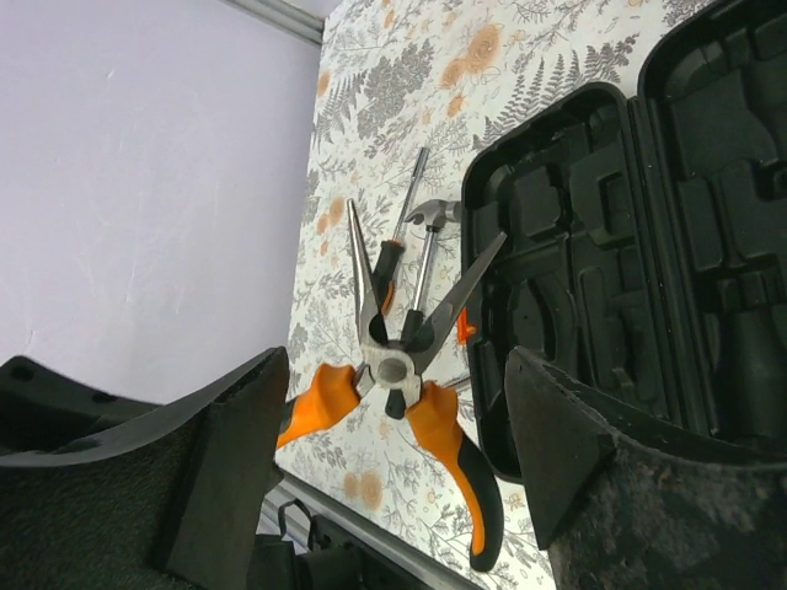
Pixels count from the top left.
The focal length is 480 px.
The pliers at 395,363 reaches the screwdriver at 391,248 after moving, by the camera's directions, 0.6cm to the left, 7.4cm up and 33.8cm forward.
The case at 648,197, when compared with the pliers at 395,363 in the photo, sits on the right.
The vertical direction in the picture that takes the pliers at 395,363 to the case at 648,197 is up.
toward the pliers at 395,363, the camera-relative depth direction for the case at 648,197: closer
